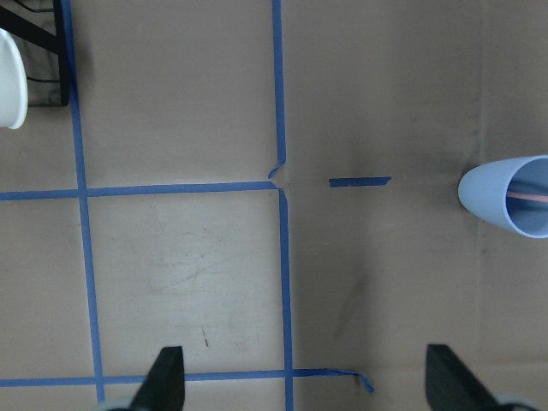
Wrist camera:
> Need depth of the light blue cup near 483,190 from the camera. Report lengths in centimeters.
roughly 40.2 cm
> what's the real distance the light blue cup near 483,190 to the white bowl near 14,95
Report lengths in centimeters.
roughly 45.8 cm
